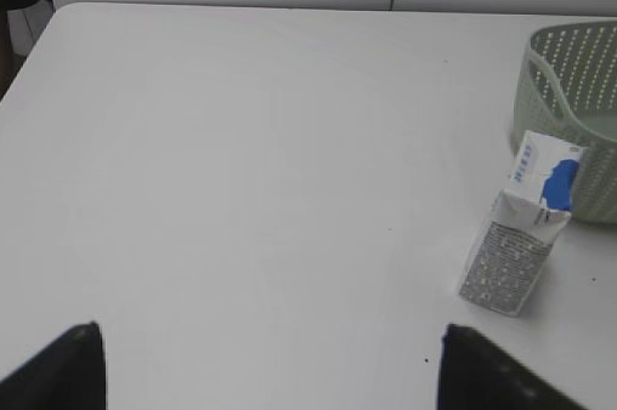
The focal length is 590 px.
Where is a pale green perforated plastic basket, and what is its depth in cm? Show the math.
Location: (582, 78)
Edge pixels: (579, 23), (579, 218)
Size in pixels = 218 - 23 = 195 px
Real size: about 15.9 cm
Distance = focal length * real size / size in pixels = 590 * 15.9 / 195 = 48.1 cm
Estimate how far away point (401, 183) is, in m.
0.499
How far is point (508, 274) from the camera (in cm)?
37.8
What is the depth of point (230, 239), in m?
0.457
